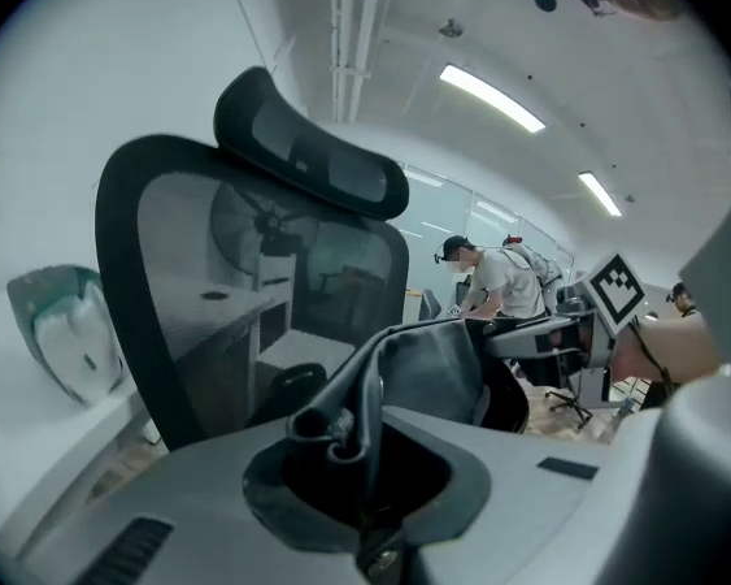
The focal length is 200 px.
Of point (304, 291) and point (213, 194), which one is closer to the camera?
point (213, 194)

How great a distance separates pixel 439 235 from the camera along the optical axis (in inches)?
108.48

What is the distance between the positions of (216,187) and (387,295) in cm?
36.7

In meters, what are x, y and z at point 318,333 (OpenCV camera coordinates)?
(-0.081, 0.070, 0.326)

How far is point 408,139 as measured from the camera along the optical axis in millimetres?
2441

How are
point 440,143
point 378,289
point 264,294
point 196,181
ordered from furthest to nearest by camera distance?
point 440,143
point 378,289
point 264,294
point 196,181

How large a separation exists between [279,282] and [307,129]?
251mm

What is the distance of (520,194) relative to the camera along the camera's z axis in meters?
2.75

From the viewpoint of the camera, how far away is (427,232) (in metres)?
2.73

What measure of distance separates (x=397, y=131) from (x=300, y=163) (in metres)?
3.08

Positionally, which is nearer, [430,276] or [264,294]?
[264,294]

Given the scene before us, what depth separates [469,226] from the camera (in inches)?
109.17

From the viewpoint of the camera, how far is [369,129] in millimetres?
2361

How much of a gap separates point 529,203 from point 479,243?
4.589 ft

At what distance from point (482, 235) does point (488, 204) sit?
0.53 meters

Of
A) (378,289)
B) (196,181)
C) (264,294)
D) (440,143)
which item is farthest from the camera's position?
(440,143)

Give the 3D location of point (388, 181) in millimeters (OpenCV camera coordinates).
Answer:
(48, -226, 371)

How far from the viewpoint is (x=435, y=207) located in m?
2.67

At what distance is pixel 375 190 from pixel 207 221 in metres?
0.30

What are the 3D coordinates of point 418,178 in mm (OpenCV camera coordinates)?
(762, -1632, 2574)

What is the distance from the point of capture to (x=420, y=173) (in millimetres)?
2561

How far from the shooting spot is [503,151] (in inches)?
99.99

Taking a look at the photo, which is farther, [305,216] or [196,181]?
[305,216]
